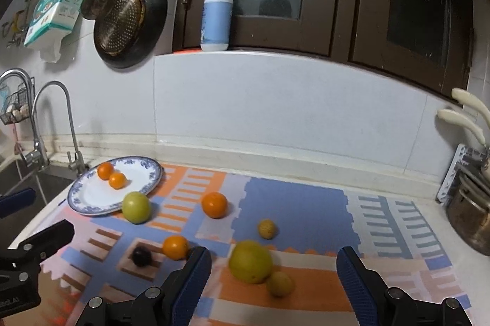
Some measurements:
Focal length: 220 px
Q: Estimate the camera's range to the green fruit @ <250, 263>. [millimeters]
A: About 212 mm.
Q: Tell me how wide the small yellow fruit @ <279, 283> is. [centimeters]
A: About 2.8 cm.
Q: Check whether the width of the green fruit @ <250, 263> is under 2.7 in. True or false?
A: True.
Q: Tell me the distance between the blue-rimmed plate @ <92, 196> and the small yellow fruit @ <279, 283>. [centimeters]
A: About 37.9 cm.
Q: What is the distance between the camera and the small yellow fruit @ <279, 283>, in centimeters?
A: About 21.4 cm.
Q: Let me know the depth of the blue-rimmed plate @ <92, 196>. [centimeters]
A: About 30.8 cm.
